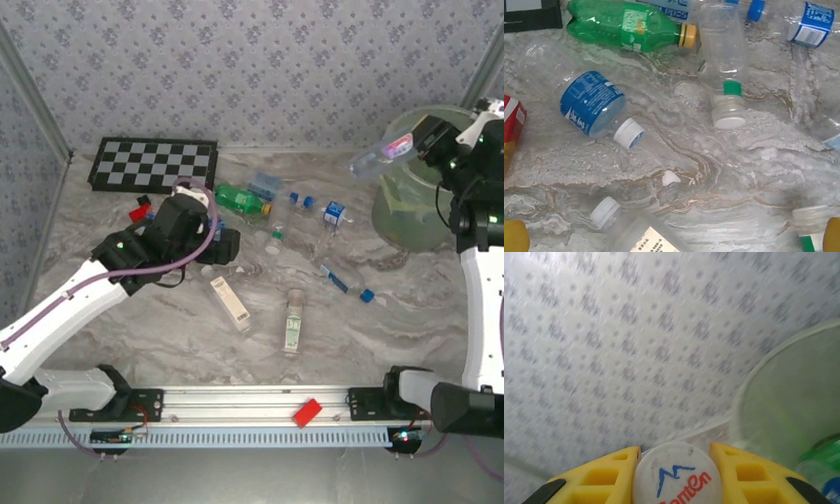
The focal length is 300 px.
I want to know how far the green bottle at [629, 19] is from the camera. [cm] Use a full sentence.
From the lens, the green bottle at [629, 19] is about 36 centimeters away.
How do the blue-capped bottle at [795, 17] and the blue-labelled bottle at [591, 102] compare, which is closer to the camera? Use a full sentence.
Of the blue-labelled bottle at [591, 102] and the blue-capped bottle at [795, 17], the one nearer the lens is the blue-labelled bottle.
How much further from the camera does the marbled table at [756, 191] appear to be than point [509, 228] in cm? Use a full sentence.
The range offset of the marbled table at [756, 191] beyond point [509, 228] is 28 centimeters.
Which of these is closer to the viewer: point [534, 13] or point [766, 52]? Use a full sentence.
Looking at point [534, 13] and point [766, 52], the camera sits closer to point [534, 13].
what depth is point [777, 224] at
[cm] Use a full sentence.
The depth at point [777, 224] is 35 centimeters.
What is the distance between the camera and point [561, 187] in cm? Use a full sentence.
The depth at point [561, 187] is 33 centimeters.
Camera distance of point [568, 13] in cm? Use a full sentence.
From the lens, point [568, 13] is about 42 centimeters away.
